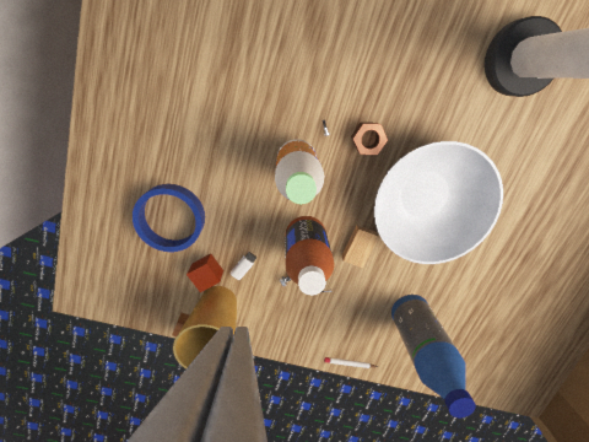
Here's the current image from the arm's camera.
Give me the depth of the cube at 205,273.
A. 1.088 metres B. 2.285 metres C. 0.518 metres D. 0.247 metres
C
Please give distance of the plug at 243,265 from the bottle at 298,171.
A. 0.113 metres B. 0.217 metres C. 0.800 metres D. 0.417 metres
B
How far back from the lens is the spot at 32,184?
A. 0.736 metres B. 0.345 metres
A
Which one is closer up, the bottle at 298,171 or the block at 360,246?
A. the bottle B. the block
A
